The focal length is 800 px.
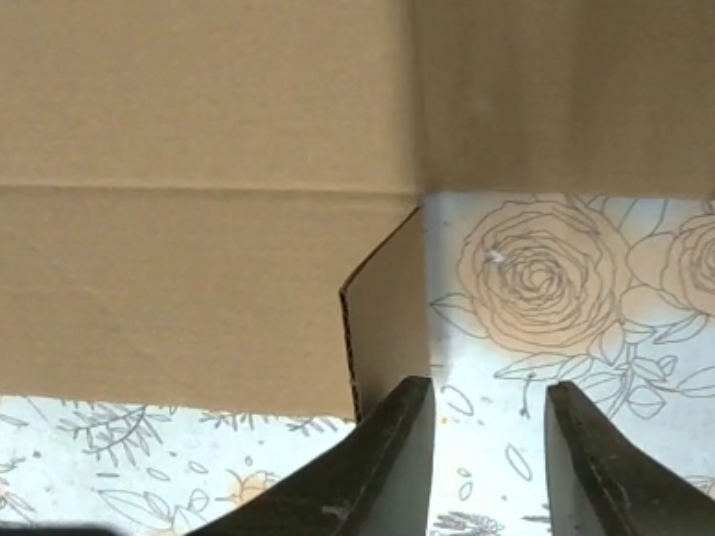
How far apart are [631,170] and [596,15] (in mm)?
32

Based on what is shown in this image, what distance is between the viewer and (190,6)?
176 mm

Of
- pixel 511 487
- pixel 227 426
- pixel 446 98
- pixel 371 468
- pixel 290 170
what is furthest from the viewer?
pixel 227 426

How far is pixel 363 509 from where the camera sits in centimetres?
8.4

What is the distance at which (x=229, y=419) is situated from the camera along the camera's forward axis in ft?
0.773

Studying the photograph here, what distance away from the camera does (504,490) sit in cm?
21.5

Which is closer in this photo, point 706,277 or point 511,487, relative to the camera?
point 706,277

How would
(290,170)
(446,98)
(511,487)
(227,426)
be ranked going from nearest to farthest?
(446,98) < (290,170) < (511,487) < (227,426)

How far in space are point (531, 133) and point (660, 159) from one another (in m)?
0.027

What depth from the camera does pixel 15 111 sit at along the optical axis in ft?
0.672

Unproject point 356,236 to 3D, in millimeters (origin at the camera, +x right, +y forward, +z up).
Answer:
(1, 188, 7)

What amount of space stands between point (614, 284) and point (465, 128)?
4.9 cm

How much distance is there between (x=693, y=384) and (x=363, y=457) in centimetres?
11.1

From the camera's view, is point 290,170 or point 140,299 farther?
point 140,299

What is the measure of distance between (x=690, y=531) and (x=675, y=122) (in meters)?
0.102

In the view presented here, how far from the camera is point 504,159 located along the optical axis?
6.59 inches

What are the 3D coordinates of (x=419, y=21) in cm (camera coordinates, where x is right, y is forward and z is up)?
(1.3, 16.1, 4.9)

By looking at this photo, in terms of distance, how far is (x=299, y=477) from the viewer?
3.83 inches

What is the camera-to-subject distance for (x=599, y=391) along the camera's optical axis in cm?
18.9

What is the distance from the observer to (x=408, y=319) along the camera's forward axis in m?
0.176

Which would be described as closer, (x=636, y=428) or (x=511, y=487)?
(x=636, y=428)

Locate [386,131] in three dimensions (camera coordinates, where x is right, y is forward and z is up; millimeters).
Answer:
(7, 174, 29)

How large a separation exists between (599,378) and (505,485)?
0.151ft
